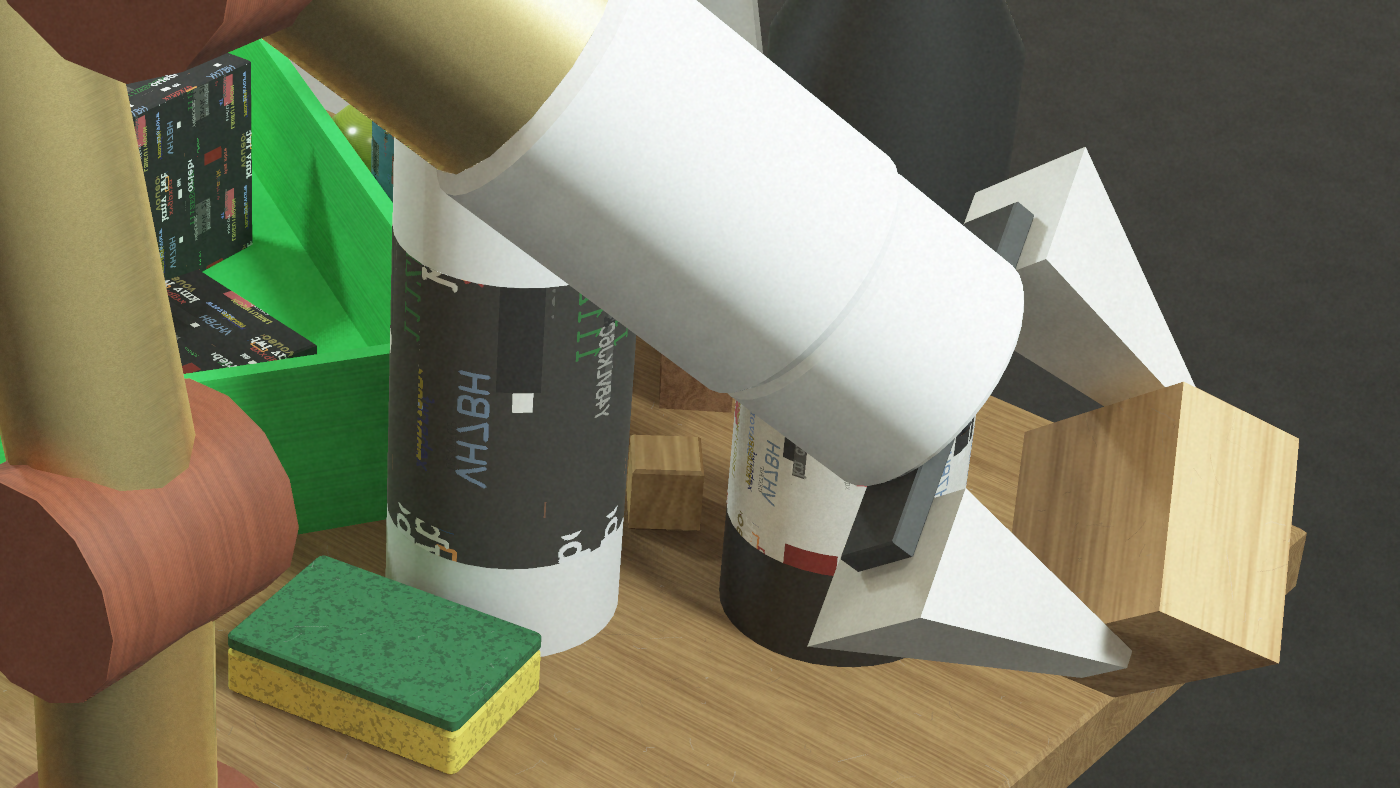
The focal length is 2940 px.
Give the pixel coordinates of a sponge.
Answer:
[385, 663]

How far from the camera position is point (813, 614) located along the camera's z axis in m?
1.075

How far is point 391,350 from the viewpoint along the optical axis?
3.432ft

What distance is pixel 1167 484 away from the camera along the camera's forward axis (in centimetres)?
62.1

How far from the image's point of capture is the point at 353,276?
1.261m

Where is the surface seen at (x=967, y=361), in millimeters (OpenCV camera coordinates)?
(54, -7, 590)

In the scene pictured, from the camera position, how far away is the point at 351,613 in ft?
3.441

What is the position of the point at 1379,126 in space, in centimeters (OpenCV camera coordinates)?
(85.5, -33.7, 369.8)

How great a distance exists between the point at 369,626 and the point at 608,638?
0.316ft

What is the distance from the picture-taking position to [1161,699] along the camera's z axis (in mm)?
1125

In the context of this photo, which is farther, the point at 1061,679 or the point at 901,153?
the point at 1061,679

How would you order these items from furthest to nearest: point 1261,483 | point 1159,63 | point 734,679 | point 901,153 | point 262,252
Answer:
point 1159,63 > point 262,252 > point 734,679 > point 901,153 > point 1261,483

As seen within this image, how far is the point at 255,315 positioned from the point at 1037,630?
0.673 meters

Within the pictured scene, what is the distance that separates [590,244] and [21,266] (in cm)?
29.2

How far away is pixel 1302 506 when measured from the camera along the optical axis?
2906mm

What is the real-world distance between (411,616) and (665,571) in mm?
122

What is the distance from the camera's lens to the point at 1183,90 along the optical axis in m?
3.750

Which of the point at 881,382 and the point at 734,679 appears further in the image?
the point at 734,679
